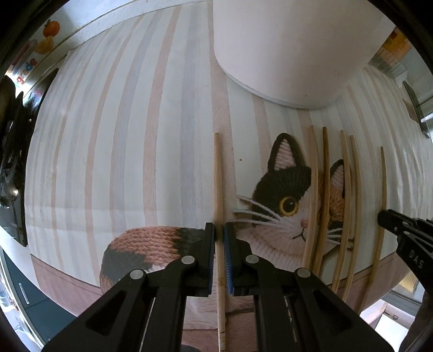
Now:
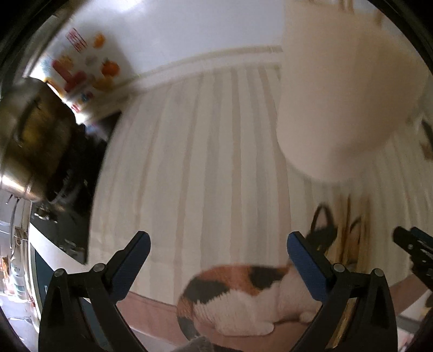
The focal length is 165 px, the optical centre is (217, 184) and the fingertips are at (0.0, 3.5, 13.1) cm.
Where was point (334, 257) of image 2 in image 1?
[309, 215]
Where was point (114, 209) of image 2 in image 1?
[39, 174]
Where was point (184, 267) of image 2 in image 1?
[97, 234]
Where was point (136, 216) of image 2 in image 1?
[53, 174]
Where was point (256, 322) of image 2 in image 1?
[200, 312]
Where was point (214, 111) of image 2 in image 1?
[143, 41]
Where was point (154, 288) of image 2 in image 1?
[76, 264]
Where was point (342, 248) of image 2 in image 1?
[320, 201]
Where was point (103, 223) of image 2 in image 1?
[32, 193]
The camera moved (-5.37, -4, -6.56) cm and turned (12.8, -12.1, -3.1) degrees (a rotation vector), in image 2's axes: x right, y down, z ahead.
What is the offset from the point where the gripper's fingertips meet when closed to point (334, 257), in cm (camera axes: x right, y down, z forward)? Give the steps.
Same point in image 1: (309, 215)
Lens distortion: too large to triangulate
Depth: about 16.6 cm
Right of the camera: about 15.8 cm
Down from the camera: about 9.9 cm
From the fingertips = (right, down, depth) - fingertips = (15.8, 9.9, 16.6) - (0.0, 3.5, 13.1) = (15.8, 6.4, 3.5) cm
Would the fingertips close on that exact spot? no
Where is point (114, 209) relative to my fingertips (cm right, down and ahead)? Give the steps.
Same point in image 1: (39, 174)
Lens distortion: too large to triangulate
Depth: about 26.4 cm
Right of the camera: about -19.2 cm
Down from the camera: about 4.8 cm
From the fingertips = (right, down, depth) - fingertips = (-19.2, 4.8, 26.4) - (0.0, 3.5, 13.1) = (-19.2, 1.3, 13.3) cm
Would the fingertips close on that exact spot? no
